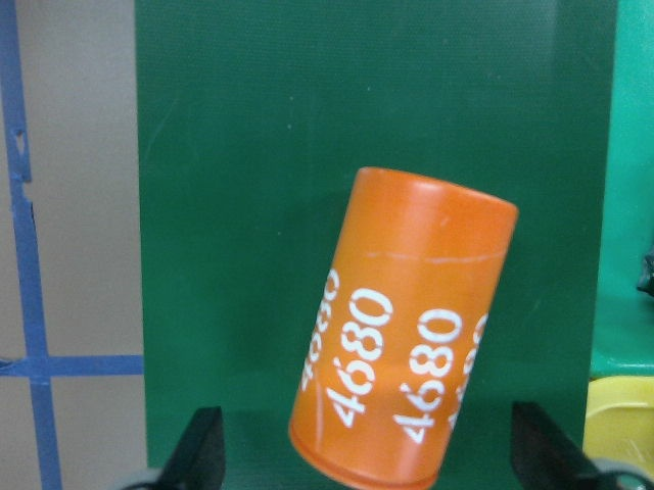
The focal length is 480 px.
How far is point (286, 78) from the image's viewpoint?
5.78 inches

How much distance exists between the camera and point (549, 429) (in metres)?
0.125

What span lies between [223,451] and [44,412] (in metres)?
0.137

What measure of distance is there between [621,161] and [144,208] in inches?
8.30

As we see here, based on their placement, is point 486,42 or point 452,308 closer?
point 452,308

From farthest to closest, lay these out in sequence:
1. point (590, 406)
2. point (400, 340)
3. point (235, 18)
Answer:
point (590, 406) > point (235, 18) > point (400, 340)

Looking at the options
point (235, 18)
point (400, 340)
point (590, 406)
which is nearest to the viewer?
point (400, 340)

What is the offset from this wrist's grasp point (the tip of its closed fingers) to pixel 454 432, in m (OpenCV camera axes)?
(0.031, 0.006, 0.002)

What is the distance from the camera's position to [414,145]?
0.492 feet

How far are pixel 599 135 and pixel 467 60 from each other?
0.048 metres

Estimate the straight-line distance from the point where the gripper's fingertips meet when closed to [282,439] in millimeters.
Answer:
29

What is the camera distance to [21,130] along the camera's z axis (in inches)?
8.43

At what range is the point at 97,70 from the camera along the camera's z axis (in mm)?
212

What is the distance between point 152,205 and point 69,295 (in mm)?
105

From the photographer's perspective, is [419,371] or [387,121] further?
[387,121]

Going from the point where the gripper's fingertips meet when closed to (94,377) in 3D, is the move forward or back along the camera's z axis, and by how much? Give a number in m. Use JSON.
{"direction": "forward", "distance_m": 0.068}

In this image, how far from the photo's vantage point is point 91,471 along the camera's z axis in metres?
0.234

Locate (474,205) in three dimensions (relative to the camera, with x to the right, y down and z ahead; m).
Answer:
(0.035, -0.010, 0.115)

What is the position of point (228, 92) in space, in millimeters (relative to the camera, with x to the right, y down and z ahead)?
(-31, -47, 147)

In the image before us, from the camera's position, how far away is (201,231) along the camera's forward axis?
5.97 inches

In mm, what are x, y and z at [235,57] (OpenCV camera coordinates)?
(-29, -58, 146)

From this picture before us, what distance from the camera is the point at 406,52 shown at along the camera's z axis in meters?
0.147

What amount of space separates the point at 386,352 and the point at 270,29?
0.102 meters

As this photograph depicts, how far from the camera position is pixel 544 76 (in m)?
0.148

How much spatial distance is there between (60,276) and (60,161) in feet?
0.174

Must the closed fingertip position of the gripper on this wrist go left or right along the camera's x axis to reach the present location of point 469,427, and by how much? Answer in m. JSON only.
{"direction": "right", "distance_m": 0.036}

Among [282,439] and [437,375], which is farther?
[282,439]
